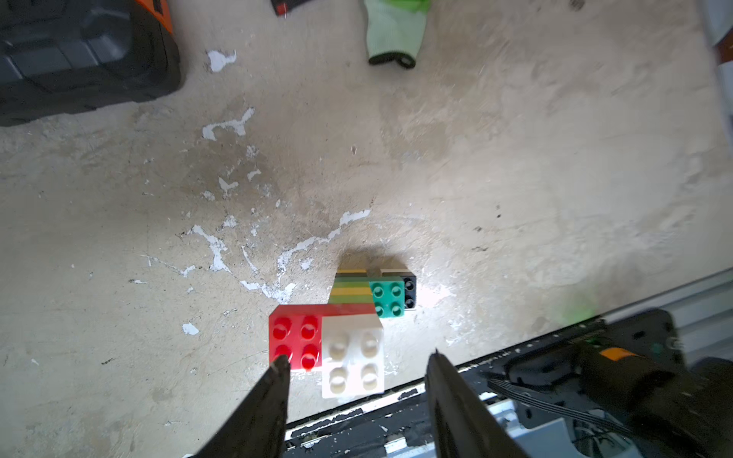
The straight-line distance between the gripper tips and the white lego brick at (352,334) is 4 cm.
